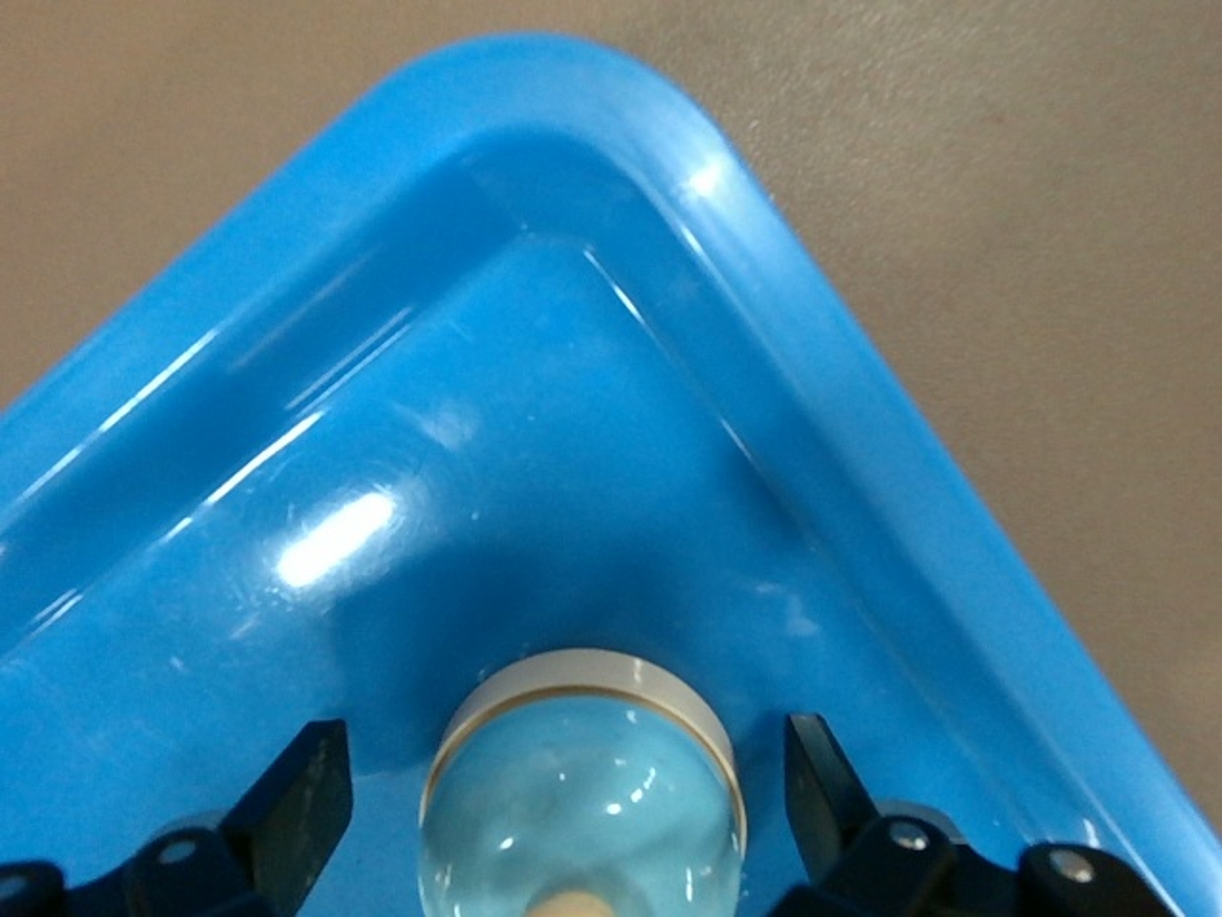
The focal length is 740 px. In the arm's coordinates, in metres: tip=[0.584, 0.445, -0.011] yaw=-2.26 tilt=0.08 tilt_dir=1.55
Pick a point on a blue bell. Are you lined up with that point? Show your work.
Blue bell: pixel (583, 803)
Going straight down, the gripper lands at: (566, 730)
Gap right in the image ≈ 0.008 m
Gap up in the image ≈ 0.013 m (measured in the arm's xy plane; from this camera angle, the point appears below the landing spot)
Image right, in the arm's axes = (cos(yaw), sin(yaw)) = (cos(-2.26), sin(-2.26)) = (-0.636, -0.772)
Image up, in the arm's axes = (-sin(yaw), cos(yaw)) = (0.772, -0.636)
Move = gap right × image right + gap up × image up = 0.008 × (-0.636, -0.772) + 0.013 × (0.772, -0.636) = (0.005, -0.014) m
New position = tip + move = (0.584, 0.445) + (0.005, -0.014) = (0.589, 0.431) m
Distance to move = √(0.005² + (-0.014)²) = 0.015 m
Lined up (within 0.02 m)? 0.015 < 0.02, so yes
